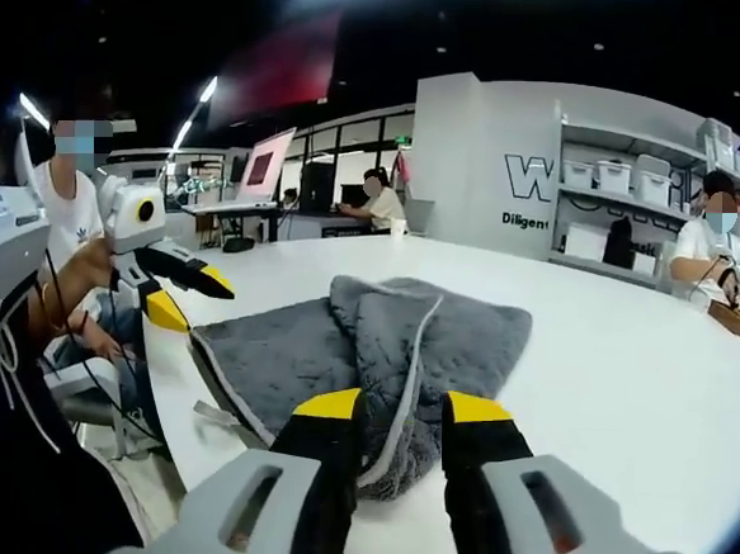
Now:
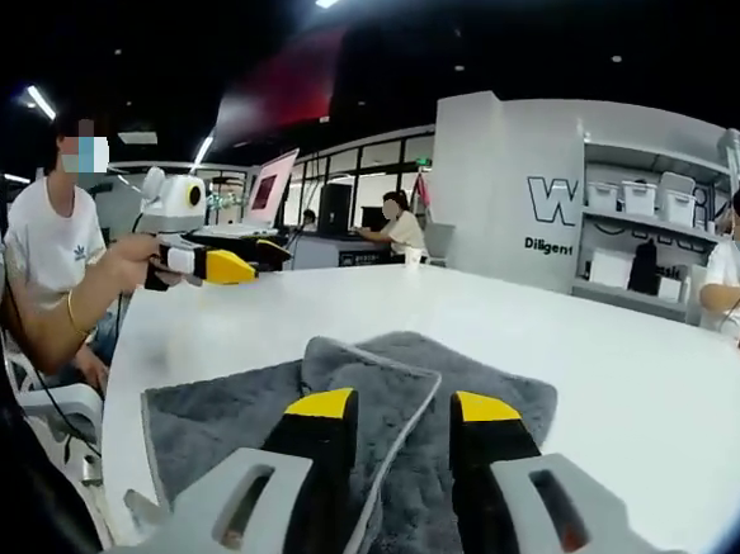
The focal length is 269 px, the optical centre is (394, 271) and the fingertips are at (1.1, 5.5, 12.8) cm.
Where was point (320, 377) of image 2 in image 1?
[349, 301]
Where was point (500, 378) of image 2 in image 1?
[488, 307]
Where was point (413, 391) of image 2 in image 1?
[422, 308]
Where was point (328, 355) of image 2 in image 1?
[351, 288]
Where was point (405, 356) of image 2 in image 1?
[408, 294]
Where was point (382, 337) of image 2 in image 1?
[388, 281]
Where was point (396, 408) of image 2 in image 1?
[409, 324]
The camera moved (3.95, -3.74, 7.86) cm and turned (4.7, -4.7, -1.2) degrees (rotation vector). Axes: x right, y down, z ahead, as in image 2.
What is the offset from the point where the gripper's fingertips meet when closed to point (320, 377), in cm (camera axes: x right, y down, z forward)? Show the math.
Match in image 1: (349, 301)
Lens distortion: too large to triangulate
Depth ~ 23.1 cm
Right of the camera ~ -6.9 cm
Down from the camera ~ 9.9 cm
From the fingertips = (right, down, depth) - fingertips = (-6.9, 9.9, 23.1) - (1.1, 5.5, 12.8) = (-8.0, 4.4, 10.3) cm
Would the fingertips close on that exact spot? no
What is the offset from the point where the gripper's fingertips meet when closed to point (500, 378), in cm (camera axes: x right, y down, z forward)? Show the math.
Match in image 1: (488, 307)
Lens distortion: too large to triangulate
Depth ~ 26.9 cm
Right of the camera ~ 11.9 cm
Down from the camera ~ 12.1 cm
From the fingertips = (right, down, depth) - fingertips = (11.9, 12.1, 26.9) - (1.1, 5.5, 12.8) = (10.8, 6.6, 14.1) cm
Would the fingertips close on that exact spot? no
